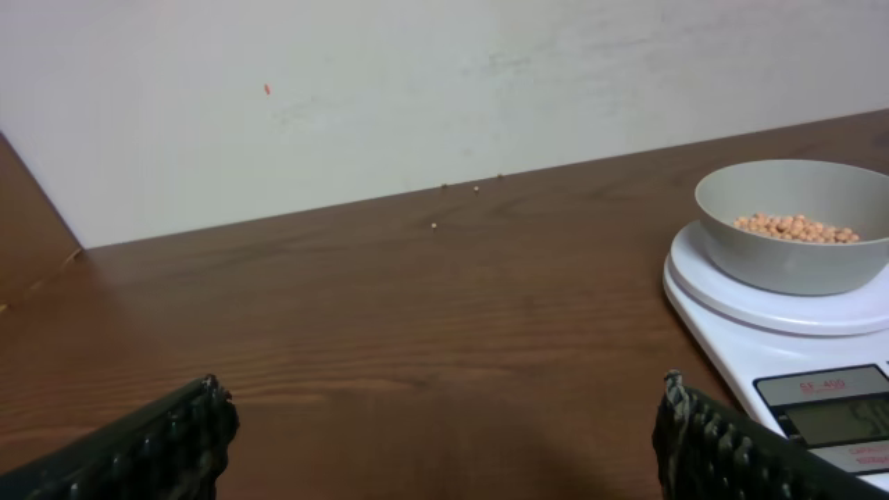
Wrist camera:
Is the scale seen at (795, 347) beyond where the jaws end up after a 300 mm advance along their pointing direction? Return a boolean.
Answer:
False
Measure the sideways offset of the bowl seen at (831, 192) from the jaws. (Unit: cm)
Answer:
right: 27.0
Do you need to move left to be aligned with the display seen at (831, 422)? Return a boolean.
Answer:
False
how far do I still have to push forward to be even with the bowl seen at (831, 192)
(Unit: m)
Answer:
0.231
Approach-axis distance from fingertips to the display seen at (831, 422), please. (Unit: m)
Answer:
0.094
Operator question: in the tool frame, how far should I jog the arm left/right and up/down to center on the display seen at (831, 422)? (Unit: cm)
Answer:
right: 19.4, then down: 10.5
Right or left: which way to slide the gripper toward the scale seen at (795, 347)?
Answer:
right
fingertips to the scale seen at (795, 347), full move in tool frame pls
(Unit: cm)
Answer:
right: 20.4, then down: 9.4, then forward: 14.0
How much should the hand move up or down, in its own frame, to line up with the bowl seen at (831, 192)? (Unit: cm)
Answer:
down: 2.9
